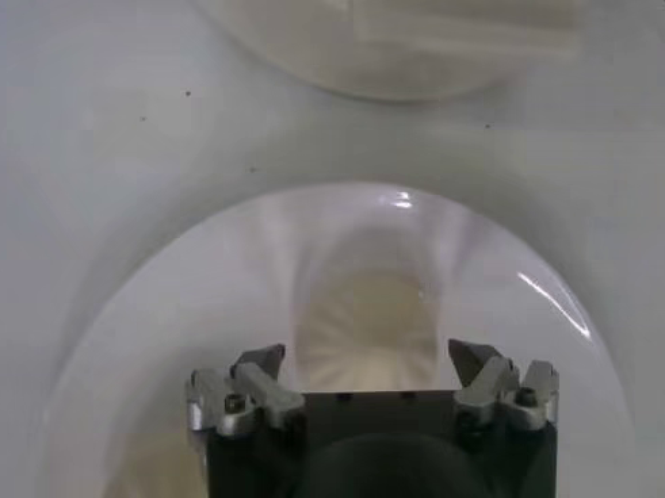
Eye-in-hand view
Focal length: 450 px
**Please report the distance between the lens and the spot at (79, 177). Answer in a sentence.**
The camera is separated from the spot at (79, 177) by 26.6 centimeters.

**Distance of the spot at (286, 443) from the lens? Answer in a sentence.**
Seen from the camera, the spot at (286, 443) lies at a depth of 14.6 centimeters.

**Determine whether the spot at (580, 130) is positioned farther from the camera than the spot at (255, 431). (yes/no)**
Yes

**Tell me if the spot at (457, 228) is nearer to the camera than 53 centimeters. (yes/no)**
Yes

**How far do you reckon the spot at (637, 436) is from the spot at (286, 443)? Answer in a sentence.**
Taking depth into account, the spot at (637, 436) and the spot at (286, 443) are 25.5 centimeters apart.

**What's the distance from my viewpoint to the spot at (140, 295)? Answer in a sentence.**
The spot at (140, 295) appears at a camera distance of 23.9 centimeters.

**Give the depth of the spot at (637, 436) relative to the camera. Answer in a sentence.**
Along the camera's viewing axis, the spot at (637, 436) is 27.4 centimeters out.

